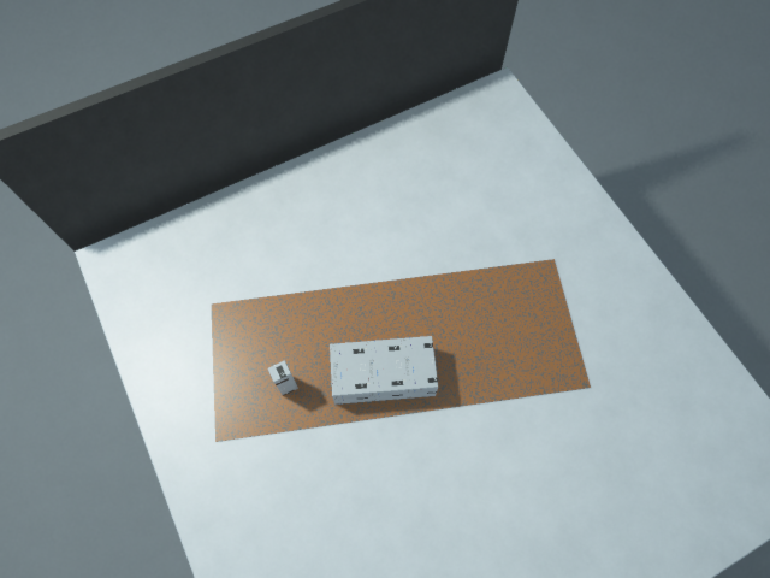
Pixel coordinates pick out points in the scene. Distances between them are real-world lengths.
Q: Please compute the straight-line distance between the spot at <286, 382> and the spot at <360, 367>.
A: about 120 mm
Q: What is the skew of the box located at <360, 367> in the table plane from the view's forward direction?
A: about 85°
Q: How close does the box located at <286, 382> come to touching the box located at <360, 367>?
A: about 61 mm
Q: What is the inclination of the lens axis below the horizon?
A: about 66°
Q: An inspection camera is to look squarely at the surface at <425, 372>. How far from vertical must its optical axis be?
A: about 0°
